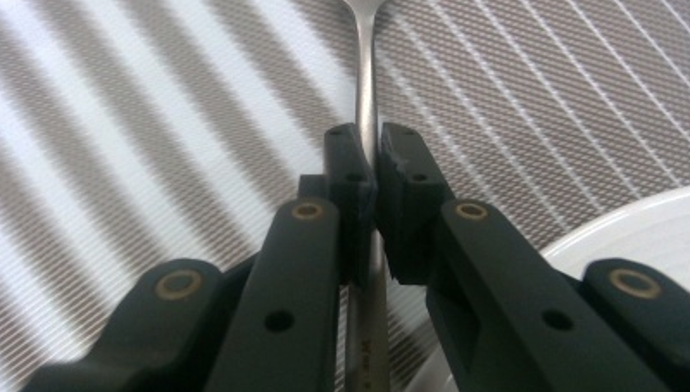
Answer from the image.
Operator: From this vantage point, how far off is the surface at 447,12, in cm?
Robot: approx. 12.7 cm
Operator: Given the striped placemat located at 150,114 and the surface at 254,328, return the one closer to the camera.
Robot: the surface at 254,328
Operator: Where along the depth axis is the fork located at 368,80, counting from the camera, in cm?
Robot: approx. 11.9 cm
Operator: How much distance lies between the surface at 511,66 and the striped placemat located at 150,114, point to point, in cm?
Robot: approx. 12.1 cm
Operator: Which lies at the greater depth: the surface at 282,240 or the surface at 511,66?
Robot: the surface at 511,66
Operator: When you look at this photo, can you tell me which of the two, the surface at 659,14 or the surface at 423,182, is positioned farther away from the camera that took it?
Robot: the surface at 659,14
